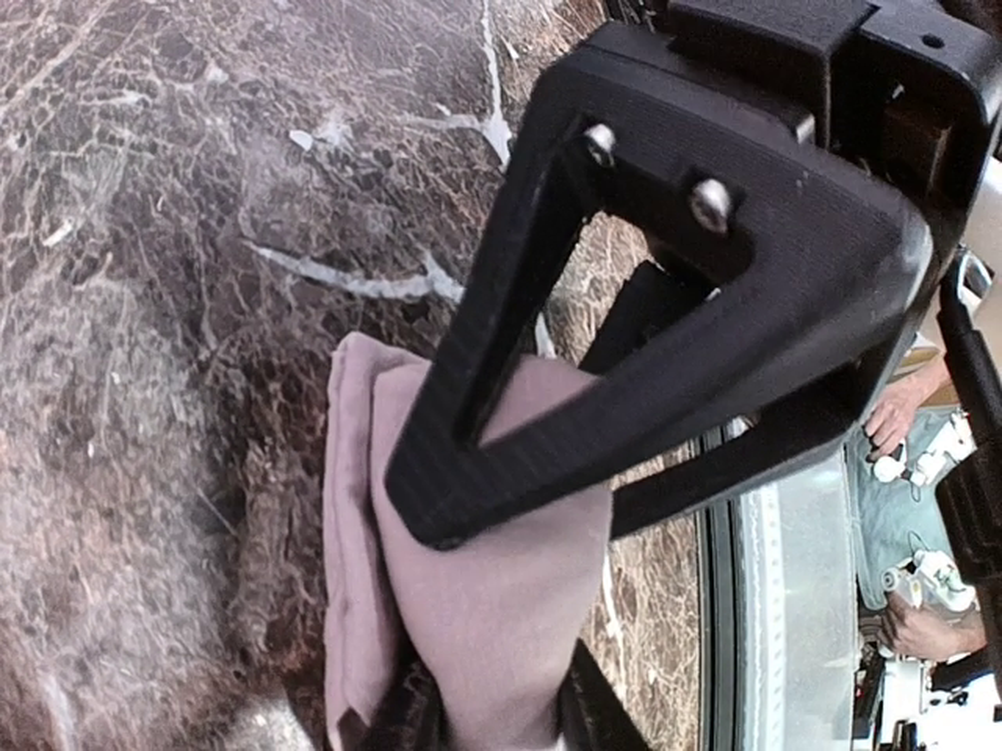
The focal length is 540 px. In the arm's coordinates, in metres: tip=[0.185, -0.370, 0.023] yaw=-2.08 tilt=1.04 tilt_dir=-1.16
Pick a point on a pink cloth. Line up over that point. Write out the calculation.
Pink cloth: at (492, 610)
Going straight down, the gripper lands at: (452, 653)
Gap right in the image ~ -0.018 m (measured in the arm's xy plane; from this camera angle, the point appears right of the landing spot)
Gap up in the image ~ 0.012 m
Image right, in the arm's axes = (cos(yaw), sin(yaw)) = (cos(-2.08), sin(-2.08)) = (-0.487, -0.873)
Image up, in the arm's axes = (-sin(yaw), cos(yaw)) = (0.873, -0.487)
Move = gap right * image right + gap up * image up = -0.018 * (-0.487, -0.873) + 0.012 * (0.873, -0.487) = (0.019, 0.010) m
Target = tip + move = (0.185, -0.370) + (0.019, 0.010) = (0.204, -0.360) m
Distance to move = sqrt(0.019**2 + 0.010**2) = 0.021 m
Lined up before the move (within 0.02 m)? 0.021 >= 0.02, so no
